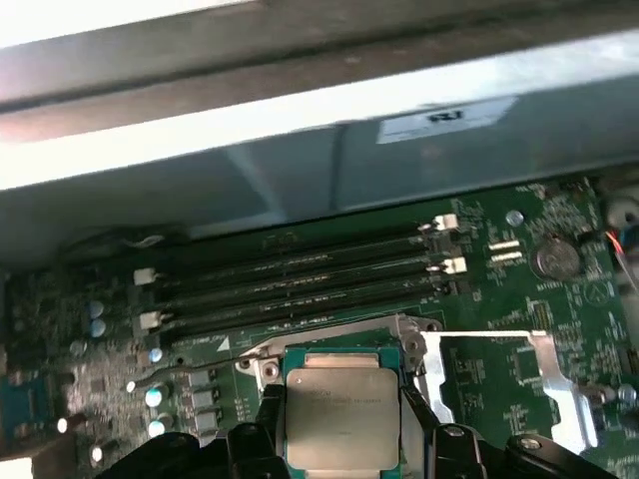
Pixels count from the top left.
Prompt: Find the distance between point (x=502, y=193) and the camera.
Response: 20 cm.

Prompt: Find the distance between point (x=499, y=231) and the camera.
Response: 20 cm.

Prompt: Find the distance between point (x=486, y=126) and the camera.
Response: 10 cm.

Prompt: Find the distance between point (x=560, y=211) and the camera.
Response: 20 cm.

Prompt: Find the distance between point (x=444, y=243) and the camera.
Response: 19 cm.

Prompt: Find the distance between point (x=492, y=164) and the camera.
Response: 15 cm.

